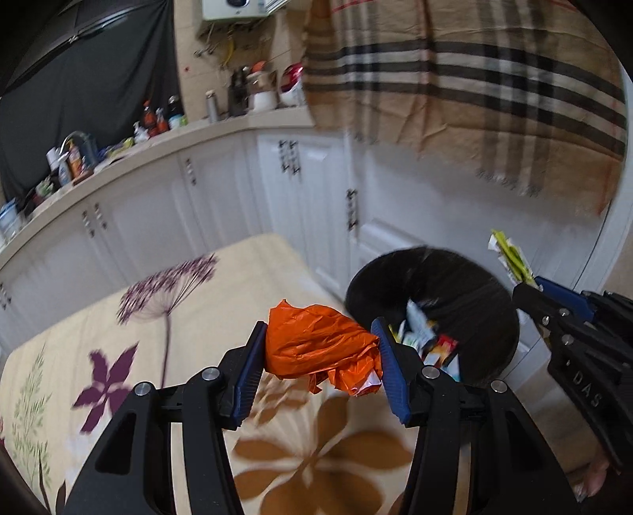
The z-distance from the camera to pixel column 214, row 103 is 42.3 inches.
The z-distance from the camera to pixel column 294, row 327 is 3.7 inches.
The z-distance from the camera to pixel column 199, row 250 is 41.1 inches.
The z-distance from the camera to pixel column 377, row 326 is 4.3 inches.
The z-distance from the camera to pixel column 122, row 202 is 27.7 inches.
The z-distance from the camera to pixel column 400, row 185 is 18.9 inches.
